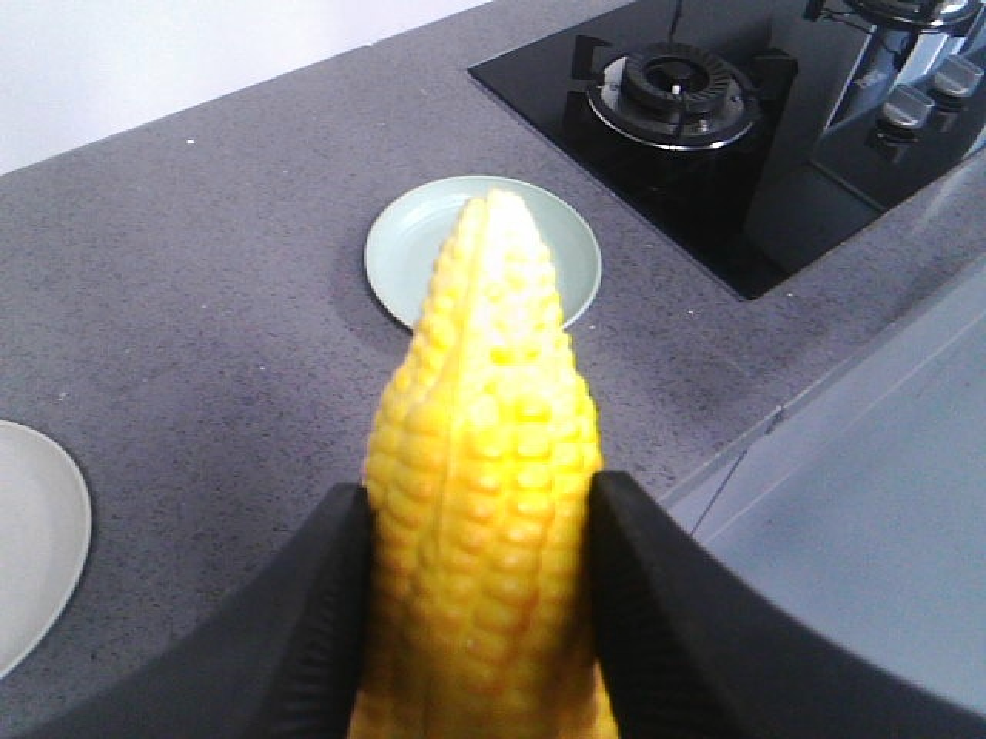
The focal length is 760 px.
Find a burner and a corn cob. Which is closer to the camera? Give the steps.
Burner: at (669, 96), depth ≈ 77.1 cm
Corn cob: at (484, 458), depth ≈ 10.0 cm
Compare the depths: 10.0 < 77.1
Closer: corn cob
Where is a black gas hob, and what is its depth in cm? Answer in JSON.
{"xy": [761, 127], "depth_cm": 79.8}
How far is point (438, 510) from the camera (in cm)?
10.0
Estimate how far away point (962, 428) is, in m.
1.542
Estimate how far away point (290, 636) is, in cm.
7.5
